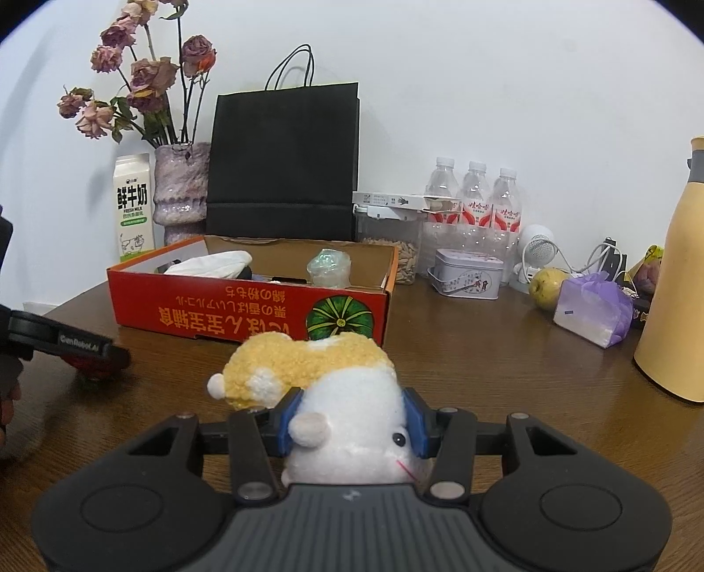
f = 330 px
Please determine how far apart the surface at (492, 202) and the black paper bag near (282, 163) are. 0.369 m
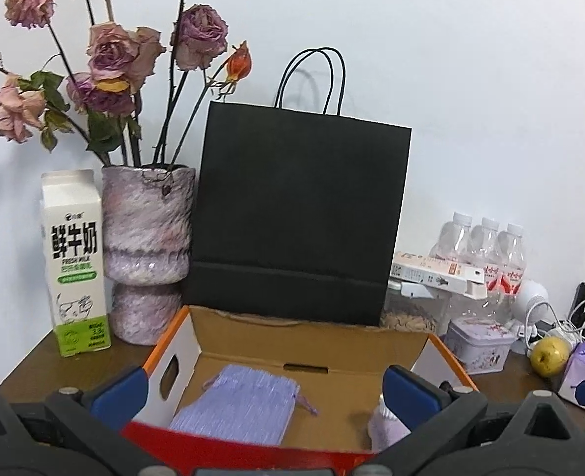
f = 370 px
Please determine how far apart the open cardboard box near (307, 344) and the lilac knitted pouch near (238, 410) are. 0.156 m
